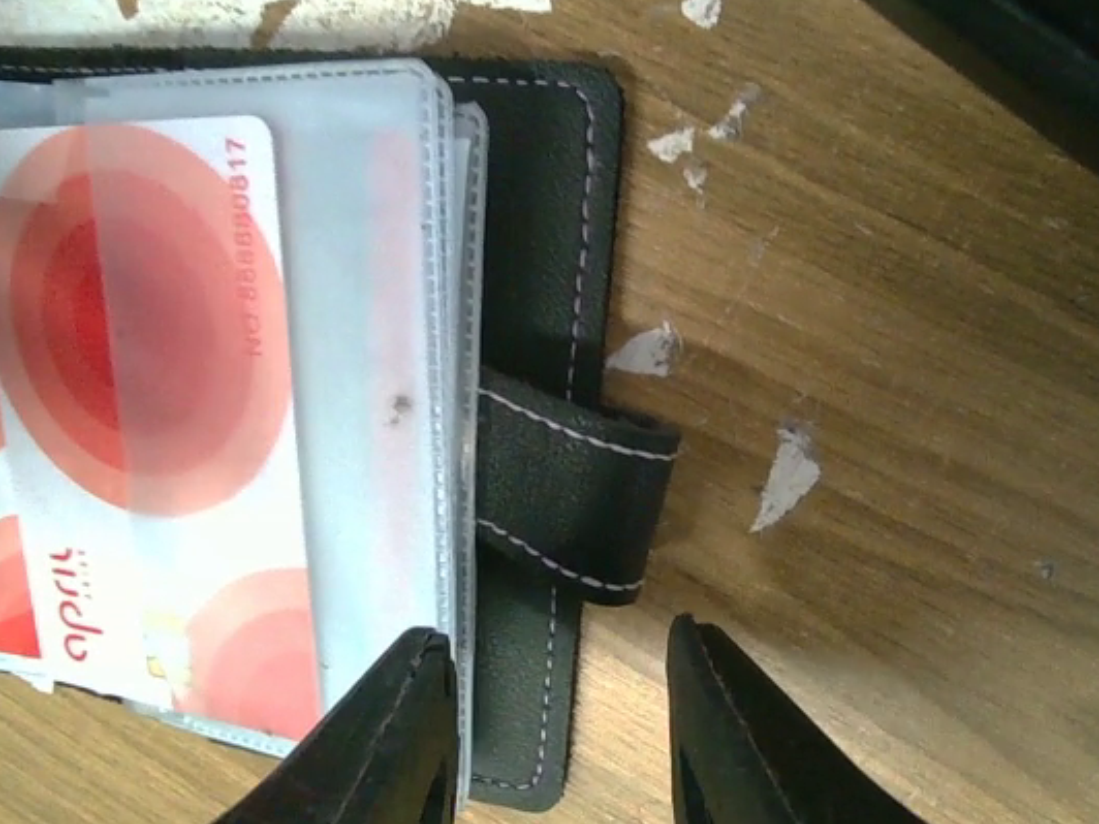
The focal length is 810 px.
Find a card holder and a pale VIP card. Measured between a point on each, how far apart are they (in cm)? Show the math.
Card holder: at (571, 471), depth ≈ 9.4 cm
Pale VIP card: at (127, 240), depth ≈ 10.6 cm
Offset across the image ≈ 6.5 cm
Depth offset = 10.6 − 9.4 = 1.2 cm
Straight-line distance = √(offset across the image² + depth offset²) = √(6.5² + 1.2²) = 6.6 cm
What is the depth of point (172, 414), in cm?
11.0
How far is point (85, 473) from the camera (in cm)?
11.7
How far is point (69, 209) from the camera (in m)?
0.108
